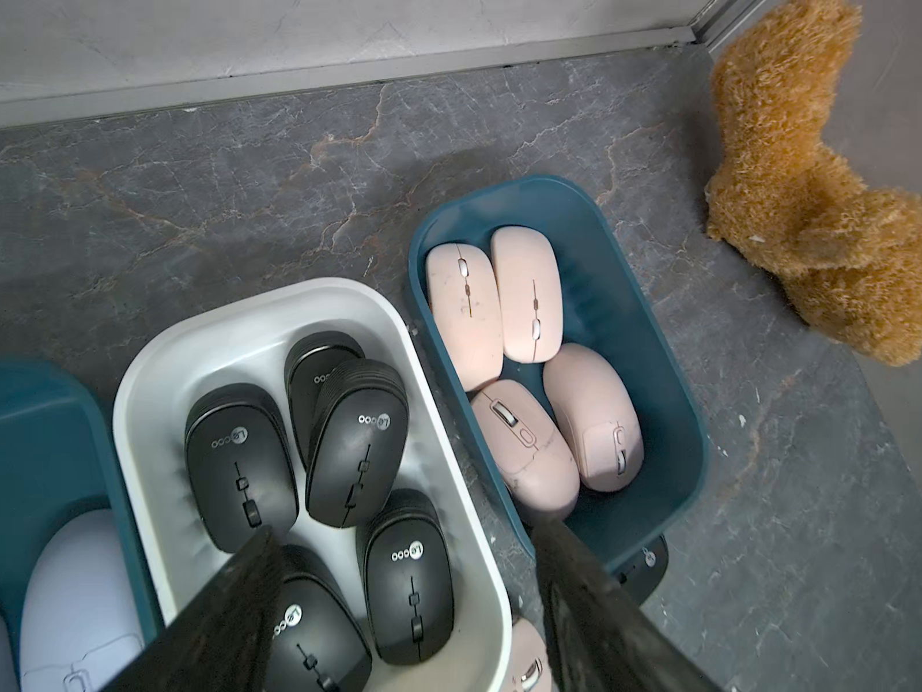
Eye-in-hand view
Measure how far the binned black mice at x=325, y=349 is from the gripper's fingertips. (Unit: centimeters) That's about 17.8 centimeters.
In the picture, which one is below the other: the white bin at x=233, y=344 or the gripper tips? In the picture, the gripper tips are below the white bin at x=233, y=344.
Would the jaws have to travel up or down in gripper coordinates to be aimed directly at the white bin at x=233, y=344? Move down.
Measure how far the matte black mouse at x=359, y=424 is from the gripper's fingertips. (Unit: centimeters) That's about 13.5 centimeters.
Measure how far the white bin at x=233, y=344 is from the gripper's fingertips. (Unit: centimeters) That's about 19.8 centimeters.
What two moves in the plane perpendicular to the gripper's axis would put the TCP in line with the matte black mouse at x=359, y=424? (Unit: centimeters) It's 3.0 centimeters left and 6.0 centimeters down.
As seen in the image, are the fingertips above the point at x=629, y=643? Yes.
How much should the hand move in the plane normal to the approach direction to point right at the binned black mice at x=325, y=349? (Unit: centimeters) Shift 5.7 centimeters left and 4.0 centimeters down.
